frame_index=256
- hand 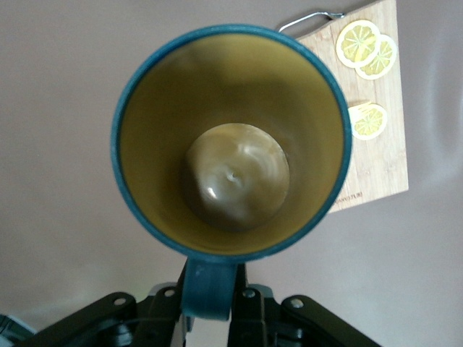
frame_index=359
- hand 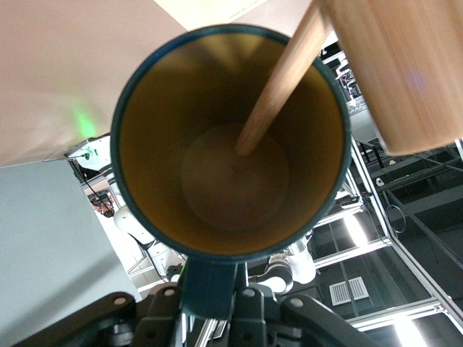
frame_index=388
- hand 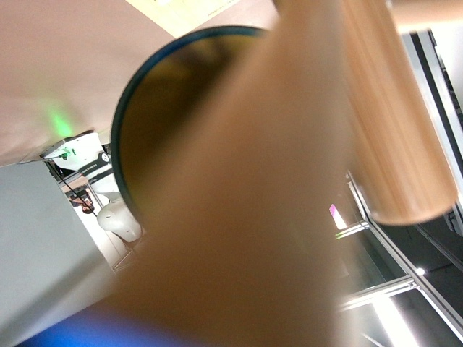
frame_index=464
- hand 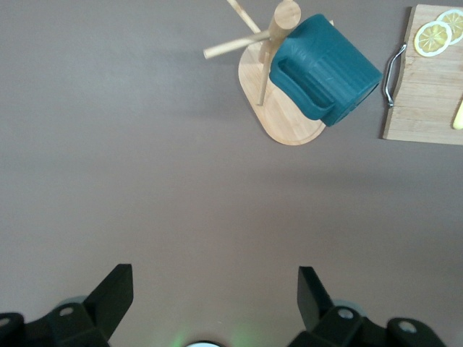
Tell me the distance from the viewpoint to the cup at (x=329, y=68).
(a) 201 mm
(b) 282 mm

(b)

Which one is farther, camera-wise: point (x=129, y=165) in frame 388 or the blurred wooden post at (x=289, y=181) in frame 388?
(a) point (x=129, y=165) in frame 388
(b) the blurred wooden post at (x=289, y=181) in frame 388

(a)

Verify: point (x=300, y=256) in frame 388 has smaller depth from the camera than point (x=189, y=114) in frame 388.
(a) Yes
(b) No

(a)

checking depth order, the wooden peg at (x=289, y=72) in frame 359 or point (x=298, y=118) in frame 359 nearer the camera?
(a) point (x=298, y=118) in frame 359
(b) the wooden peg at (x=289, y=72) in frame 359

(b)

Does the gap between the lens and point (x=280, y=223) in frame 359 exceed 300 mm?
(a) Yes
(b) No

(b)

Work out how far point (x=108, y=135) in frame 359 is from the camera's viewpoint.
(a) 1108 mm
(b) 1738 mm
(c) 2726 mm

(a)

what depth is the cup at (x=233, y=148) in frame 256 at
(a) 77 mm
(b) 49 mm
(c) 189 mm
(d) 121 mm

(c)

